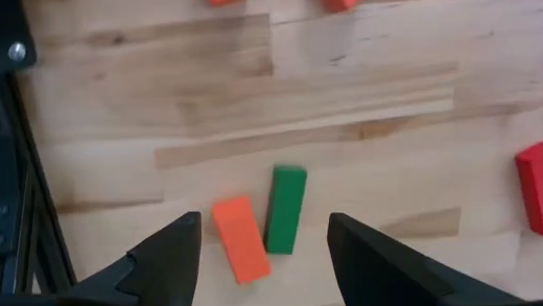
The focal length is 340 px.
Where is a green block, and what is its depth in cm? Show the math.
Position in the image: (284, 209)
Endpoints: (268, 207), (300, 212)
Apparent size = sqrt((300 - 268)**2 + (212 - 207)**2) = 32 px
Real size ~ 2.7 cm
Distance from the camera = focal length * real size / apparent size = 340 * 2.7 / 32 = 28.7 cm
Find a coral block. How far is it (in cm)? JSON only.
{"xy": [241, 238], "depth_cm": 26.3}
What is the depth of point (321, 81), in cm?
25.8
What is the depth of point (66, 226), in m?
0.268
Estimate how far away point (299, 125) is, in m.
0.267
